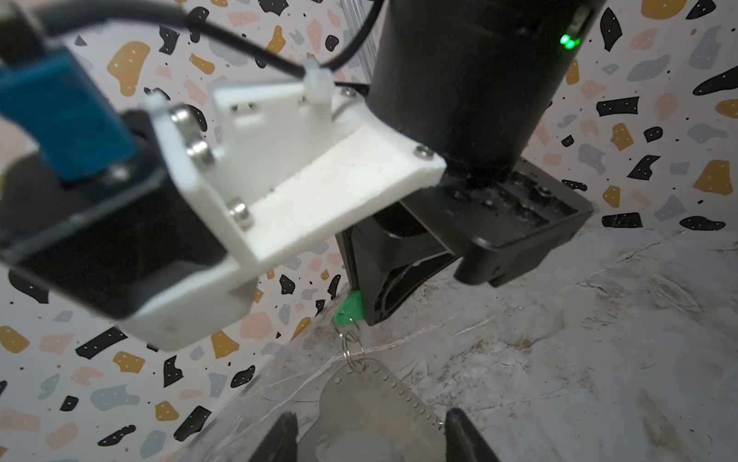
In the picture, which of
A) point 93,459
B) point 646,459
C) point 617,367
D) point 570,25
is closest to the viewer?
point 570,25

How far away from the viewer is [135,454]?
1.475 feet

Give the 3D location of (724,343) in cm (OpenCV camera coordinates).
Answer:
(37.2, 11.0, 31.3)

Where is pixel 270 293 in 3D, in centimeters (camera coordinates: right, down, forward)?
(-19.5, 11.8, 59.8)

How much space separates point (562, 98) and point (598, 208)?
0.669ft

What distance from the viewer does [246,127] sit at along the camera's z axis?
74 millimetres

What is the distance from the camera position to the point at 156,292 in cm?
6.7

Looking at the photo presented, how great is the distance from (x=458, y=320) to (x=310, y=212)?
0.45 meters

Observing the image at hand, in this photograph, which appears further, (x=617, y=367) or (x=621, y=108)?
(x=621, y=108)

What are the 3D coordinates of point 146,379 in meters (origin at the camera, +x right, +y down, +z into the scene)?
(-0.346, 0.216, 0.461)

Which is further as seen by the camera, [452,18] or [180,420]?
[180,420]

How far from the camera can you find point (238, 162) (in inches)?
3.02

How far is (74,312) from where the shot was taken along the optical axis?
0.41 m

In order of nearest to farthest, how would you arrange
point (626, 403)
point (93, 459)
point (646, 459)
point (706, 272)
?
point (646, 459)
point (626, 403)
point (706, 272)
point (93, 459)

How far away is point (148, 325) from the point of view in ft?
0.23

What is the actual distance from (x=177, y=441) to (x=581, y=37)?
666 mm

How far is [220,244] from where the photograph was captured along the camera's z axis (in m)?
0.07

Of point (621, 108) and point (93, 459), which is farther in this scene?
point (621, 108)

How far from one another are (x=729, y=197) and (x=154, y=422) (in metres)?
0.94

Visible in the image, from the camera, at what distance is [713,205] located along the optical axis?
18.76 inches

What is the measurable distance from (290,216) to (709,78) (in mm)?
611

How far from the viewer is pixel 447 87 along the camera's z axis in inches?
3.32

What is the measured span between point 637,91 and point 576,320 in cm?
33.8
